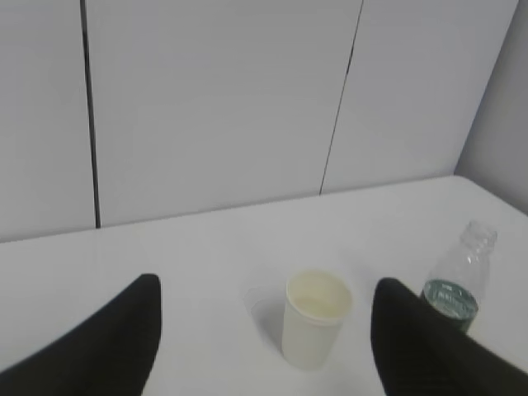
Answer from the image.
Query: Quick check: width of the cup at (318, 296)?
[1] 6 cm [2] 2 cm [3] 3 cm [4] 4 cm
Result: 1
